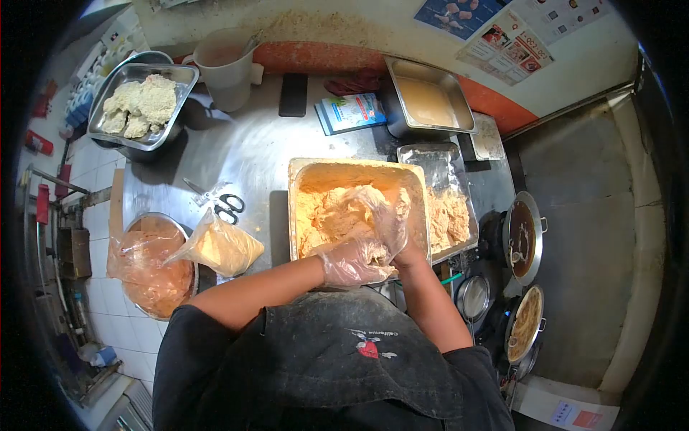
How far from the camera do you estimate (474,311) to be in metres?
0.917

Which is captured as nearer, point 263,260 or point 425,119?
point 263,260

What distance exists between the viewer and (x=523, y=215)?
891 millimetres

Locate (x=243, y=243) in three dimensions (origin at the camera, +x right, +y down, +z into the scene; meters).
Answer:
(-0.231, 0.056, 0.428)

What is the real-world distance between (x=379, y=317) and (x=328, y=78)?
26.81 inches

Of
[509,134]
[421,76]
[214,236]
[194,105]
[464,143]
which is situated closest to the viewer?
[214,236]

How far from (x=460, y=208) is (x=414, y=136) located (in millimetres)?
291

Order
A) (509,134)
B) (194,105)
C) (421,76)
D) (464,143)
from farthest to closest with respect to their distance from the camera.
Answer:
(509,134), (464,143), (421,76), (194,105)

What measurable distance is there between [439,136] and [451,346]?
2.279 feet

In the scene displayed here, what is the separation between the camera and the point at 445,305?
0.352 meters

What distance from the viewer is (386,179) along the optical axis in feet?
1.836

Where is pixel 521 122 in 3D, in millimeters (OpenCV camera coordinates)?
(1116, -621, 1018)

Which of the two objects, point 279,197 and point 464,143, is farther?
point 464,143

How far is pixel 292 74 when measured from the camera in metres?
0.564

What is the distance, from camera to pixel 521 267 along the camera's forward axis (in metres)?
0.868

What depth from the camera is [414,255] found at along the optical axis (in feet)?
1.271

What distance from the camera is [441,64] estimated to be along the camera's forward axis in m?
0.609

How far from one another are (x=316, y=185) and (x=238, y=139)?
26.1cm

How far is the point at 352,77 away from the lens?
2.042 ft

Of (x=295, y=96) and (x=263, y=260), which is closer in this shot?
(x=263, y=260)

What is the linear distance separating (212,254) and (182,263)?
92mm

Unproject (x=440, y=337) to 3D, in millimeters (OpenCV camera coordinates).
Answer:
(161, 217, 330)

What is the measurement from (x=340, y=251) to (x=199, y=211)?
1.271 ft
